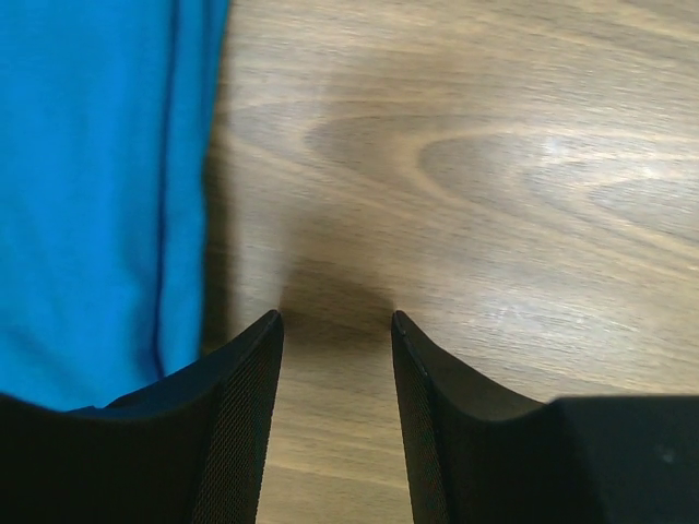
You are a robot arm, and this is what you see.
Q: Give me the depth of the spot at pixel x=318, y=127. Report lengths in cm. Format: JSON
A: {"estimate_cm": 13.4}
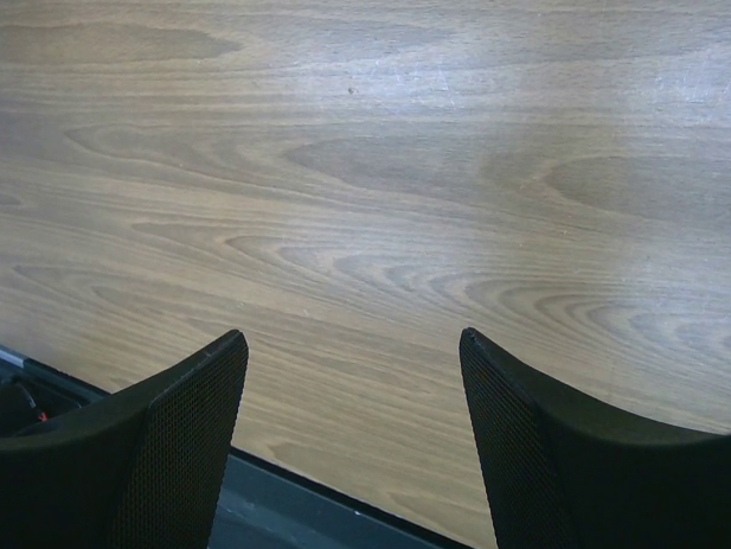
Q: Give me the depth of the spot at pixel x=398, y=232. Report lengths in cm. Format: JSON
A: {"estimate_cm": 28.0}
